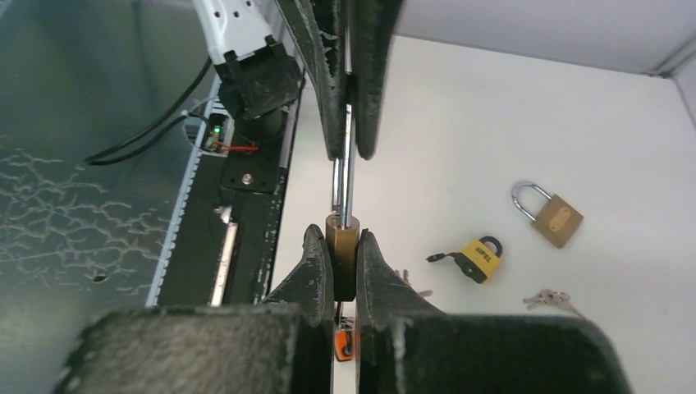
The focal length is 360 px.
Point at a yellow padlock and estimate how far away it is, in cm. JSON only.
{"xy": [477, 260], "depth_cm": 43.9}
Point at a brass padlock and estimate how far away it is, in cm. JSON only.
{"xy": [556, 221], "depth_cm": 49.2}
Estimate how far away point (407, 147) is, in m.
0.53
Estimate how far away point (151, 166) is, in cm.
46.1
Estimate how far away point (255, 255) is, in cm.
43.1
